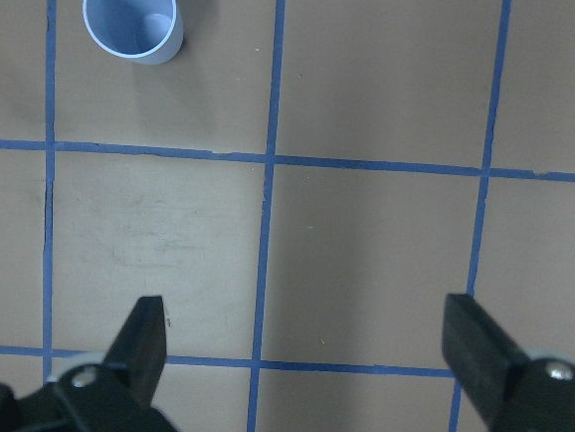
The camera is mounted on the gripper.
[request] Quick one: depth of the cup at (x=132, y=18) (cm)? Digits only.
[reply] 47.7
[request] am i left of the cup at (x=132, y=18)
[reply] No
[request] Which way, up or down in the wrist camera picture, should the jaws move so they point straight at the cup at (x=132, y=18)?
[reply] up
